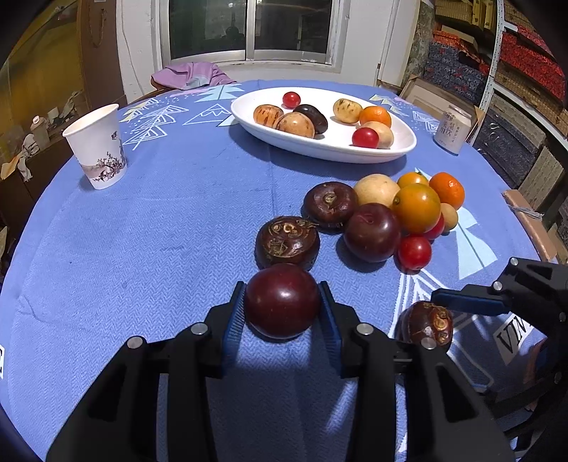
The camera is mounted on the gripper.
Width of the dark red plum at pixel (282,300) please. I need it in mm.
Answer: 37 mm.
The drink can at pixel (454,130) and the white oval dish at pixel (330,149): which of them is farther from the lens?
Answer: The drink can.
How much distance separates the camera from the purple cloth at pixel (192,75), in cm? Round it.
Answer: 76 cm.
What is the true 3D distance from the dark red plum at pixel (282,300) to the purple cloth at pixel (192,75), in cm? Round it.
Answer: 111 cm.
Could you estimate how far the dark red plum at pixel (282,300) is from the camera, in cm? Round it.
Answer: 9 cm.
